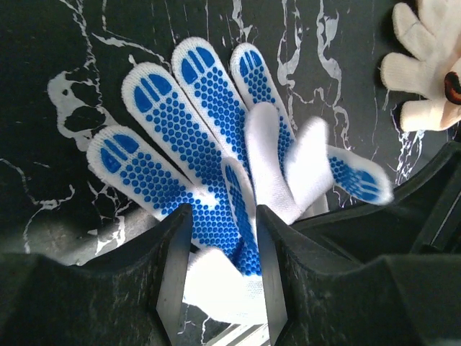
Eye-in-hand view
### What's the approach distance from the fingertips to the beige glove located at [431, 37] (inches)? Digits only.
7.0

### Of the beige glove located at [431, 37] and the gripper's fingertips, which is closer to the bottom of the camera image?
the gripper's fingertips

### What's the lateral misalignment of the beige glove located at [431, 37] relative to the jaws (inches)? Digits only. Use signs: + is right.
+7.3

